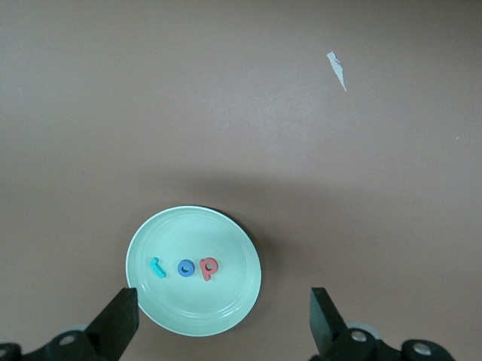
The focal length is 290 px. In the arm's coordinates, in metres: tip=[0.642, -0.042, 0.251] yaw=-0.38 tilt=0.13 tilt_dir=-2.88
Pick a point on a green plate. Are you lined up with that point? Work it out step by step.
Green plate: pixel (226, 233)
Where the gripper would land: (255, 197)
Gap right in the image ≈ -0.042 m
Gap up in the image ≈ -0.052 m
Image right, in the arm's axes = (cos(yaw), sin(yaw)) = (cos(-0.38), sin(-0.38)) = (0.929, -0.371)
Image up, in the arm's axes = (-sin(yaw), cos(yaw)) = (0.371, 0.929)
Move = gap right * image right + gap up * image up = -0.042 * (0.929, -0.371) + (-0.052) * (0.371, 0.929) = (-0.058, -0.033) m
Target = tip + move = (0.642, -0.042) + (-0.058, -0.033) = (0.584, -0.075) m
Length of the move = sqrt((-0.058)^2 + (-0.033)^2) = 0.067 m
Lined up (within 0.02 m)? 0.067 >= 0.02, so no
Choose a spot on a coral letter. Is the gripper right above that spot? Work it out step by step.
Coral letter: pixel (208, 267)
Where the gripper would land: (255, 197)
Gap right in the image ≈ -0.070 m
Gap up in the image ≈ -0.105 m
Image right, in the arm's axes = (cos(yaw), sin(yaw)) = (cos(-0.38), sin(-0.38)) = (0.929, -0.371)
Image up, in the arm's axes = (-sin(yaw), cos(yaw)) = (0.371, 0.929)
Move = gap right * image right + gap up * image up = -0.070 * (0.929, -0.371) + (-0.105) * (0.371, 0.929) = (-0.104, -0.072) m
Target = tip + move = (0.642, -0.042) + (-0.104, -0.072) = (0.538, -0.114) m
Length of the move = sqrt((-0.104)^2 + (-0.072)^2) = 0.126 m
Lined up (within 0.02 m)? 0.126 >= 0.02, so no
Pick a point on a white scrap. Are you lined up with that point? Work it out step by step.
White scrap: pixel (337, 69)
Where the gripper would land: (255, 197)
Gap right in the image ≈ 0.110 m
Gap up in the image ≈ 0.171 m
Image right, in the arm's axes = (cos(yaw), sin(yaw)) = (cos(-0.38), sin(-0.38)) = (0.929, -0.371)
Image up, in the arm's axes = (-sin(yaw), cos(yaw)) = (0.371, 0.929)
Move = gap right * image right + gap up * image up = 0.110 * (0.929, -0.371) + 0.171 * (0.371, 0.929) = (0.166, 0.118) m
Target = tip + move = (0.642, -0.042) + (0.166, 0.118) = (0.808, 0.076) m
Length of the move = sqrt(0.166^2 + 0.118^2) = 0.204 m
Lined up (within 0.02 m)? 0.204 >= 0.02, so no
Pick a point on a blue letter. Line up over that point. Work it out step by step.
Blue letter: pixel (185, 267)
Where the gripper would land: (255, 197)
Gap right in the image ≈ -0.105 m
Gap up in the image ≈ -0.107 m
Image right, in the arm's axes = (cos(yaw), sin(yaw)) = (cos(-0.38), sin(-0.38)) = (0.929, -0.371)
Image up, in the arm's axes = (-sin(yaw), cos(yaw)) = (0.371, 0.929)
Move = gap right * image right + gap up * image up = -0.105 * (0.929, -0.371) + (-0.107) * (0.371, 0.929) = (-0.137, -0.060) m
Target = tip + move = (0.642, -0.042) + (-0.137, -0.060) = (0.505, -0.102) m
Length of the move = sqrt((-0.137)^2 + (-0.060)^2) = 0.150 m
Already lined up (within 0.02 m)? 0.150 >= 0.02, so no
